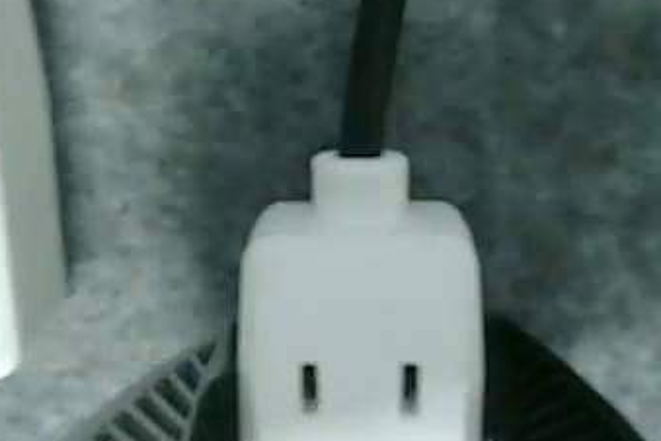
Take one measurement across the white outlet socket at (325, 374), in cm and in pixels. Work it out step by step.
Actual size ~ 2.9 cm
Endpoints: (238, 374), (484, 374)
Size in the image = 484 - 238 = 246 px
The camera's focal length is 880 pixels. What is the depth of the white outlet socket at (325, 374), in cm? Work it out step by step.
Distance from the camera = focal length * actual size / size in the image = 880 * 2.9 / 246 = 10.4 cm
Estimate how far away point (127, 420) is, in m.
0.104
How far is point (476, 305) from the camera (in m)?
0.104
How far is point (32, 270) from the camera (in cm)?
11.8
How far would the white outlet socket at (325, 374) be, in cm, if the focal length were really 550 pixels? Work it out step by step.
Distance from the camera = focal length * actual size / size in the image = 550 * 2.9 / 246 = 6.5 cm
